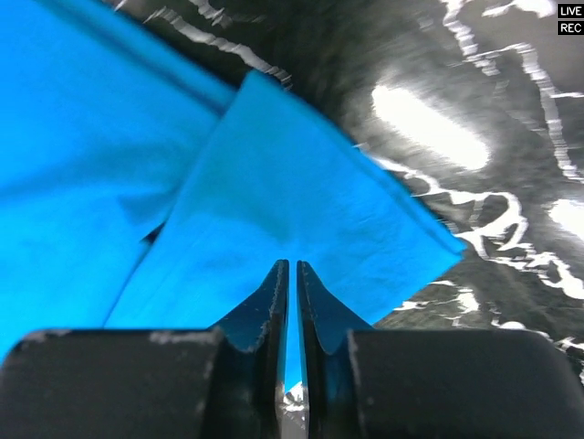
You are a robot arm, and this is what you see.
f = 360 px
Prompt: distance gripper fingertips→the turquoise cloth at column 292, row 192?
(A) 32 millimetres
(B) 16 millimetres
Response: (A)

